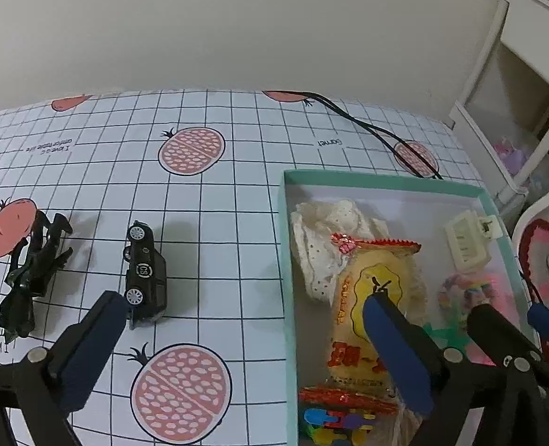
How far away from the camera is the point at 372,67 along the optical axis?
392 millimetres

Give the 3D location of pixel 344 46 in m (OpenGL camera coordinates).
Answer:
(0.111, 0.260, -0.362)

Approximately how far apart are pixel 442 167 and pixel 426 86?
0.663 feet

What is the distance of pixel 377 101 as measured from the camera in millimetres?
447

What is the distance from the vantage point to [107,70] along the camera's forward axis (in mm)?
342

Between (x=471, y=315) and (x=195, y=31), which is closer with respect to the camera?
(x=471, y=315)

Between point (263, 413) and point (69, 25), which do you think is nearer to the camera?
point (263, 413)

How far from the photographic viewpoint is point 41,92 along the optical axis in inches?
13.13

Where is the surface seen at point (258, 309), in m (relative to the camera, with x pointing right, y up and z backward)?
(-0.010, -0.059, -0.191)

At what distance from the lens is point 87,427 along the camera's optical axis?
12.1 cm

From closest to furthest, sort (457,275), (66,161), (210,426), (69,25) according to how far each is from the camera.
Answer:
(210,426) < (457,275) < (66,161) < (69,25)

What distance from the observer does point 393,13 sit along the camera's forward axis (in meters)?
0.311

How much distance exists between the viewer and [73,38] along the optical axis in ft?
0.924

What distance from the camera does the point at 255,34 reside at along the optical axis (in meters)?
0.340

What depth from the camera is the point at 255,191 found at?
24.7 cm

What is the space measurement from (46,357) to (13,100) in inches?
21.41

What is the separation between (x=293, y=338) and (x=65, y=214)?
0.210 m

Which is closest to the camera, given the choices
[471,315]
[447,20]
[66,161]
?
[471,315]

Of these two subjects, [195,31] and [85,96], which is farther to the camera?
[195,31]

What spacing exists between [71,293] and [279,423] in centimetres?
17.1

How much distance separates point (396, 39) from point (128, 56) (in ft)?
1.345

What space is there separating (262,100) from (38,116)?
300 mm

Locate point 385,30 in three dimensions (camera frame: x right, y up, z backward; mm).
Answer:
(176, 282, -336)
